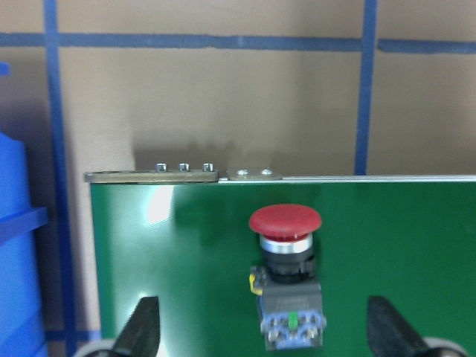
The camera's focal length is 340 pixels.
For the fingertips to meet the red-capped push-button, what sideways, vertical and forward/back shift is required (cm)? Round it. 1 centimeter right, 3 centimeters up, 4 centimeters forward
